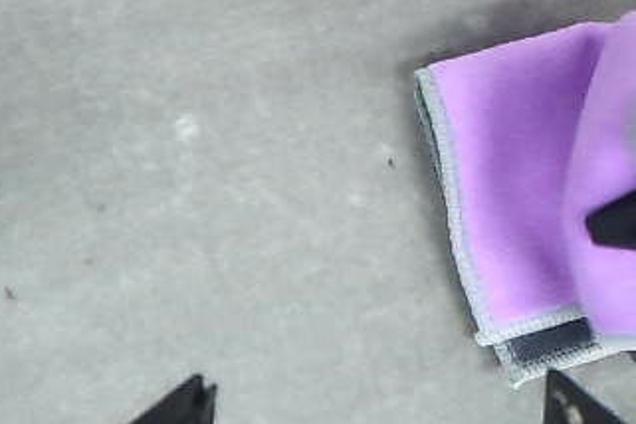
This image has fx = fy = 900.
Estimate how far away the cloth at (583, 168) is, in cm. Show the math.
Real size ~ 12.8 cm
Opposite edges: (551, 31), (628, 353)
Size in pixels = sqrt((628 - 551)**2 + (353 - 31)**2) = 331 px
Distance = focal length * real size / size in pixels = 900 * 12.8 / 331 = 34.8 cm
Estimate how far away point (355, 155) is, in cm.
35.7
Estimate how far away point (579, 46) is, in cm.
35.8
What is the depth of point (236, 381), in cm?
33.6
